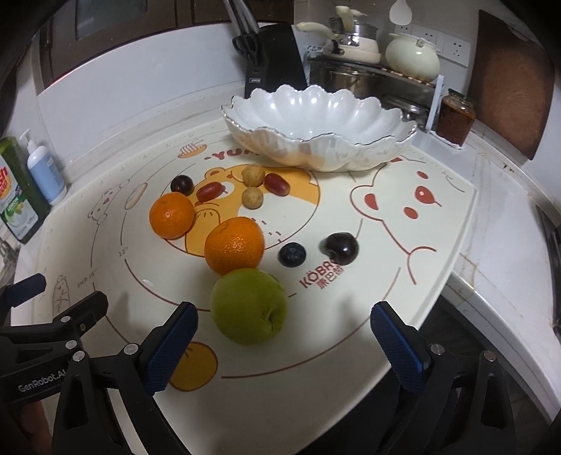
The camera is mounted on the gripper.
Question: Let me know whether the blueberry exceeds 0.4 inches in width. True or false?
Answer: True.

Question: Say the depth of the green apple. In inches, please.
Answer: Close to 4.4 inches.

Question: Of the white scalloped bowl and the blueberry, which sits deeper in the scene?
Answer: The white scalloped bowl is farther.

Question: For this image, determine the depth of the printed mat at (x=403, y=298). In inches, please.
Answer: I'd say 6.1 inches.

